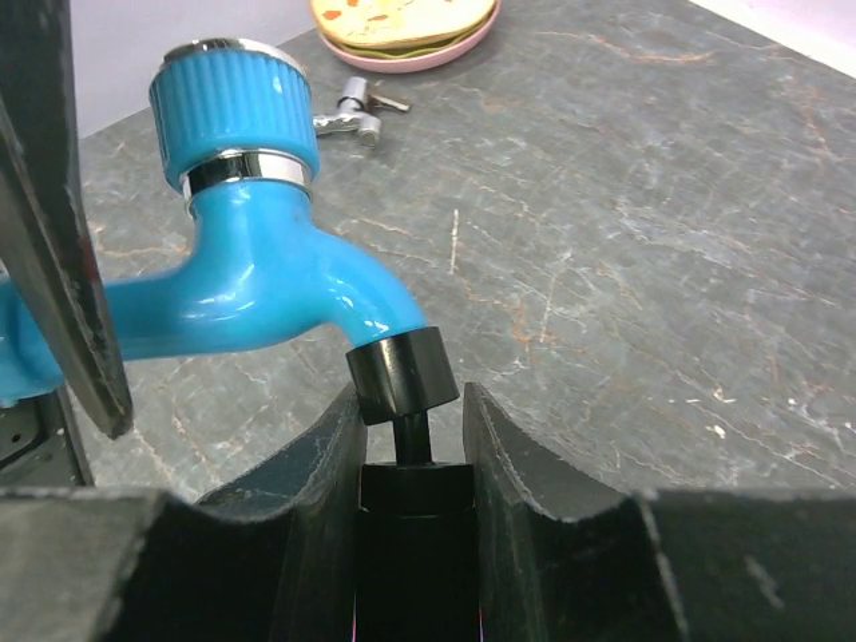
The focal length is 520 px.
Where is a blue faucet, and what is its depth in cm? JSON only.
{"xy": [262, 277], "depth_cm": 11.4}
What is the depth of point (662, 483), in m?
0.31
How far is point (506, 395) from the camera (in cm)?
34.8
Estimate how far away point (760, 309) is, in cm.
35.8
